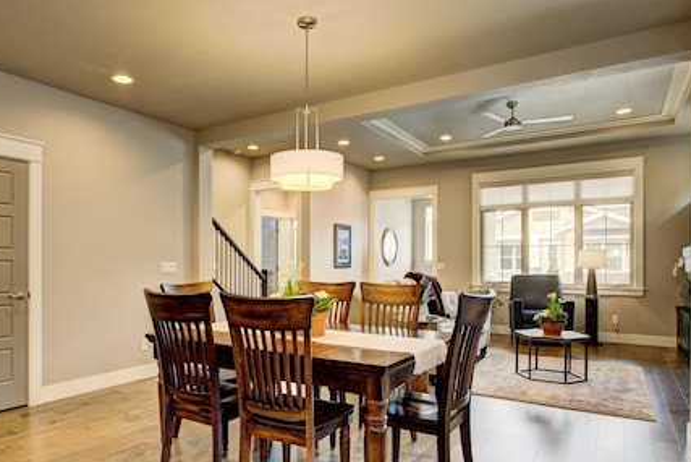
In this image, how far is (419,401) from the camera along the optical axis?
2.60 metres

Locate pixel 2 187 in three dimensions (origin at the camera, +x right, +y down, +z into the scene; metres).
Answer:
(-2.73, -0.35, 3.62)

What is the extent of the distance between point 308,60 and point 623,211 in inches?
229

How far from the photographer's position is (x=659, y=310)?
7.24 metres

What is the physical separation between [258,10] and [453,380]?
2.37 meters

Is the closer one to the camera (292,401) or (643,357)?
(292,401)

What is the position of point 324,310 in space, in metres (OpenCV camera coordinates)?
(-0.13, 0.44, 2.69)

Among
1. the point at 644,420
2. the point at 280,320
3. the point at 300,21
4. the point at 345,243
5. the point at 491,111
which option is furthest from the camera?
the point at 345,243

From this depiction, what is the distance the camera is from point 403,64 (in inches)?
153

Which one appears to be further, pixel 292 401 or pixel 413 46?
pixel 413 46

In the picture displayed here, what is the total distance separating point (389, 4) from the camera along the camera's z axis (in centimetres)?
302

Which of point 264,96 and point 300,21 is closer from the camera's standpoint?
point 300,21

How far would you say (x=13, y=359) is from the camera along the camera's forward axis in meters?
3.61

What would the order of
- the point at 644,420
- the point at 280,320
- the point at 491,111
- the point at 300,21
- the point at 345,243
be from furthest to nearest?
the point at 345,243 > the point at 491,111 > the point at 644,420 > the point at 300,21 > the point at 280,320

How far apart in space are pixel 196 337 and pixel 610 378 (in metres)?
4.45

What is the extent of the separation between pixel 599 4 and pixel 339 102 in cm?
212

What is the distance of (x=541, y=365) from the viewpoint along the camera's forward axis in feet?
18.7

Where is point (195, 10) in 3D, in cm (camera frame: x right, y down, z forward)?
(-92, -132, 295)

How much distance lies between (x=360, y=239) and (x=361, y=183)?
3.14 ft

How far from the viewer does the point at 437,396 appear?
2391mm

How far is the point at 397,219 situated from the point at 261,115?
5.63 m

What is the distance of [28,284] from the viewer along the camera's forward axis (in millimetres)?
3739

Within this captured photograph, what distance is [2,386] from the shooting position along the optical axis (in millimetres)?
3521
